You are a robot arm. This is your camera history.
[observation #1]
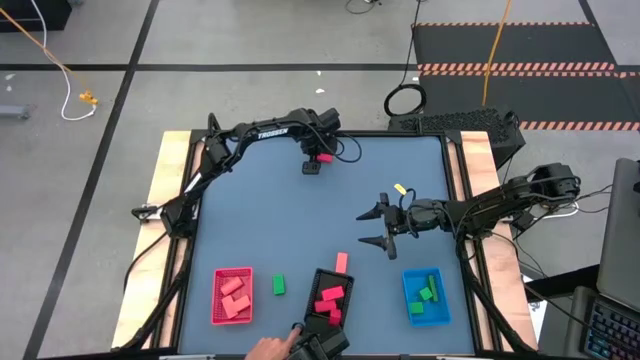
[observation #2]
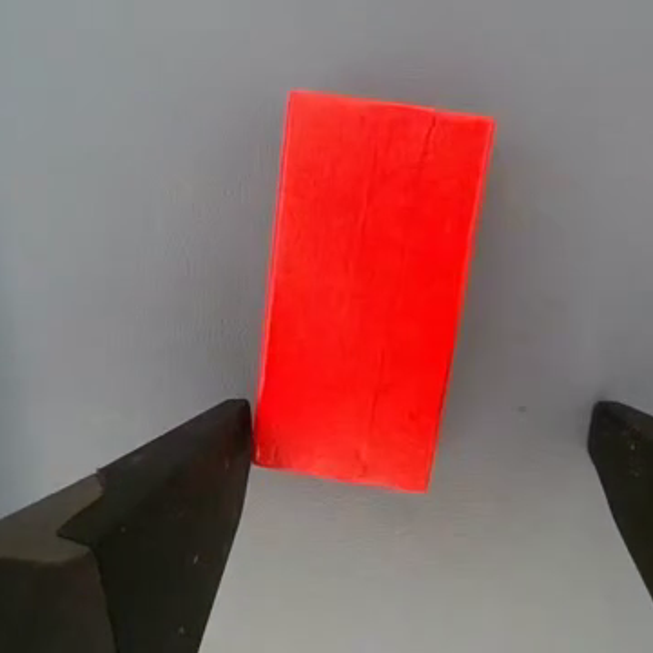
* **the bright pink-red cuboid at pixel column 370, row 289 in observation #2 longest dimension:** 5.6cm
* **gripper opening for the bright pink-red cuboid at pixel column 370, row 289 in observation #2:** 2.8cm
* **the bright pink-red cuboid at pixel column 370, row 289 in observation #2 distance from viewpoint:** 8.5cm
